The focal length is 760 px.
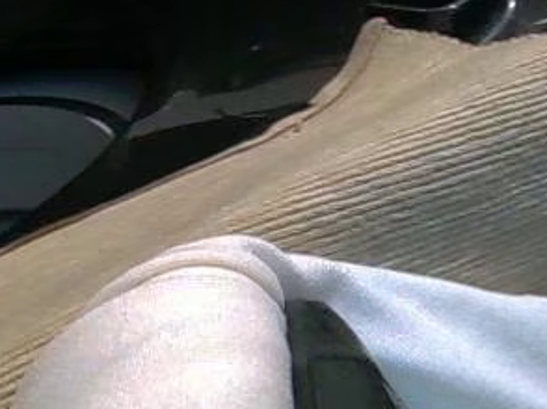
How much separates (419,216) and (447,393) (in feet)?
0.11

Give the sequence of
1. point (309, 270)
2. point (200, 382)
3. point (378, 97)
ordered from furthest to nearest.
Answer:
1. point (378, 97)
2. point (309, 270)
3. point (200, 382)

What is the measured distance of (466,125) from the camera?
5.44 inches

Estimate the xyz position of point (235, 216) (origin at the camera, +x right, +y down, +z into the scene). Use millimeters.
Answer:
(-6, 2, 122)

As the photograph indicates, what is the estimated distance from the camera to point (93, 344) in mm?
78

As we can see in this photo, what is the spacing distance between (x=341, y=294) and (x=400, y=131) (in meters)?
0.04

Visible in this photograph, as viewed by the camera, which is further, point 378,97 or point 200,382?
point 378,97

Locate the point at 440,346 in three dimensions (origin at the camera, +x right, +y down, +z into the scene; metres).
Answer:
(0.023, 0.020, 0.109)

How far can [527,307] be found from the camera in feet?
0.41

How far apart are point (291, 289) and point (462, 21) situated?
12.0 cm

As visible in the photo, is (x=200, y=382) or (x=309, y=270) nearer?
(x=200, y=382)

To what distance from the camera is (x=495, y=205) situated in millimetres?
136

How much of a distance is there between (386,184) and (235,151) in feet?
0.17

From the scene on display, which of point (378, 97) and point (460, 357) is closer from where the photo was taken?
point (460, 357)

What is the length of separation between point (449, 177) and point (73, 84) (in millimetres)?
363

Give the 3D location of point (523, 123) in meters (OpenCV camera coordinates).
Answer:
(0.044, -0.014, 0.140)

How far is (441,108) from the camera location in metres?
0.14

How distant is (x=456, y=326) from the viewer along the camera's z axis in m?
0.11

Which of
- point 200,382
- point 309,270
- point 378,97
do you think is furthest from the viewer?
point 378,97

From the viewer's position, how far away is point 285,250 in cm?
11.6

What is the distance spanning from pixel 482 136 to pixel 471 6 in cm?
7.4

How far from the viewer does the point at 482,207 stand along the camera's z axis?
13.4 cm

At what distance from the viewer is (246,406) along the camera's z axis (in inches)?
2.45
